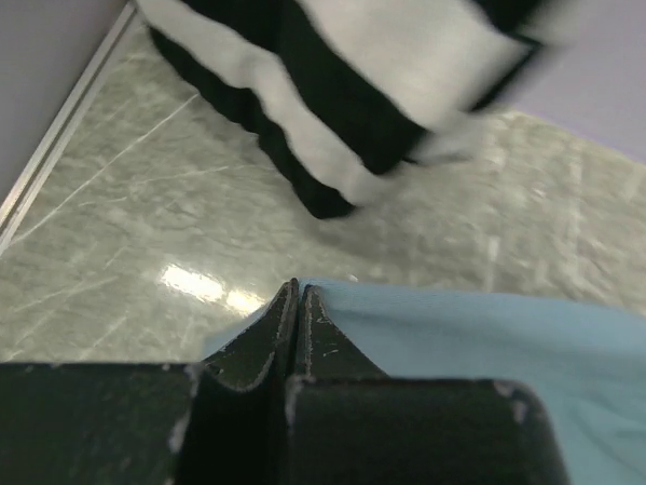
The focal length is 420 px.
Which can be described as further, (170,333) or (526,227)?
(526,227)

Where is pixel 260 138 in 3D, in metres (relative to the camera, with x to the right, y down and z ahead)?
(-0.055, -0.091, 0.369)

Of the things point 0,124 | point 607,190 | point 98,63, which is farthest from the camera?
point 607,190

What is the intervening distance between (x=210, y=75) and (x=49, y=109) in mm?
229

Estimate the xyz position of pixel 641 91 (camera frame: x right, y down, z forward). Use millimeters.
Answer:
(330, -157, 436)

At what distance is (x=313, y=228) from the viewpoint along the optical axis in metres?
0.445

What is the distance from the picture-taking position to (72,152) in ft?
1.404

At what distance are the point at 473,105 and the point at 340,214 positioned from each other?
0.173 meters

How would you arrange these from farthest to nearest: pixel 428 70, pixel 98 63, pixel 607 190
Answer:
pixel 607 190
pixel 98 63
pixel 428 70

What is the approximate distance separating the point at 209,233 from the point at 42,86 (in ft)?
0.759

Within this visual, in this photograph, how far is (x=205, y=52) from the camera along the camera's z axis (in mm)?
314

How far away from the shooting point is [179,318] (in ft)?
1.329

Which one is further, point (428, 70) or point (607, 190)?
point (607, 190)

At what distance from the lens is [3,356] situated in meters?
0.376

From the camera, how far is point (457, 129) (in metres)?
0.246

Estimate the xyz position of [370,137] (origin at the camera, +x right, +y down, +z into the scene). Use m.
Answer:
(0.027, -0.061, 0.245)

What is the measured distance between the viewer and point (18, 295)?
389 millimetres

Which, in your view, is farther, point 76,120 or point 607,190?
point 607,190

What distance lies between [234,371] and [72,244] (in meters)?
0.403

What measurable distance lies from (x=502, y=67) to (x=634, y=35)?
12.57 inches

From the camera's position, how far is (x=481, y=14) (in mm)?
156

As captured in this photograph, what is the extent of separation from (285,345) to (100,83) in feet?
1.537

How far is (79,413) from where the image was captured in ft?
0.101
